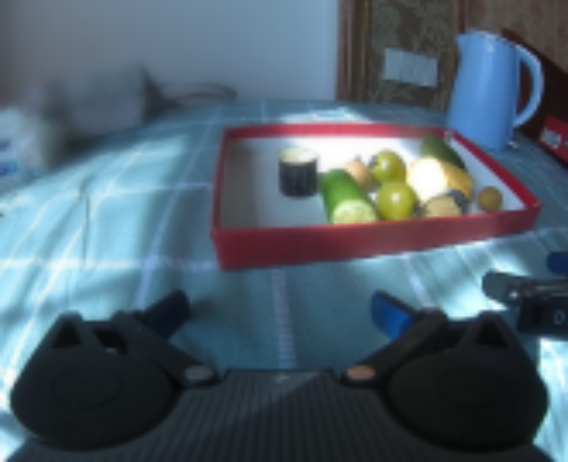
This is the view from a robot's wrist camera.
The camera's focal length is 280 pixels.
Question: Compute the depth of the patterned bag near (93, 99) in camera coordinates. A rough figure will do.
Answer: 369 millimetres

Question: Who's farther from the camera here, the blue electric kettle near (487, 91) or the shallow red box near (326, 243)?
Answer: the blue electric kettle

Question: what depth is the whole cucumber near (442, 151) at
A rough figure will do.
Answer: 274 millimetres

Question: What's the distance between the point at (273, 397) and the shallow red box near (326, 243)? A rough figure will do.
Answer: 123 millimetres

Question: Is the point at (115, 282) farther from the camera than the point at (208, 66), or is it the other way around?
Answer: the point at (208, 66)

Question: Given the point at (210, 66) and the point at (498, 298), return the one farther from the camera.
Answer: the point at (210, 66)

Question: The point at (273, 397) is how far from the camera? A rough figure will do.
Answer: 50 millimetres

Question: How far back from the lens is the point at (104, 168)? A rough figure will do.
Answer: 300 millimetres

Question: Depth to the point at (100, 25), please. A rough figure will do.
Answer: 475 millimetres

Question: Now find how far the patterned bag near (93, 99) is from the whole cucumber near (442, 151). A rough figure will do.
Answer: 559 millimetres

